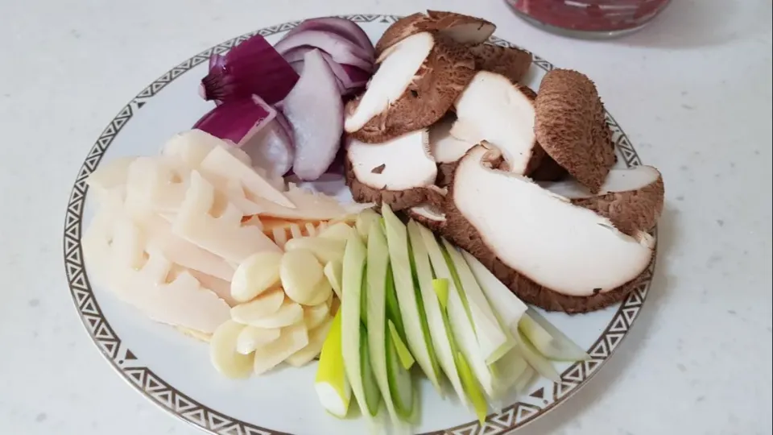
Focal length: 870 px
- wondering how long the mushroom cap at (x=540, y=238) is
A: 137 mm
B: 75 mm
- B
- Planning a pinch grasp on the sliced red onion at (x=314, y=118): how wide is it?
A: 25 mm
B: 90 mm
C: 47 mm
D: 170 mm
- A
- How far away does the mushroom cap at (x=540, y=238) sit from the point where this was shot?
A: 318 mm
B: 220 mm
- A
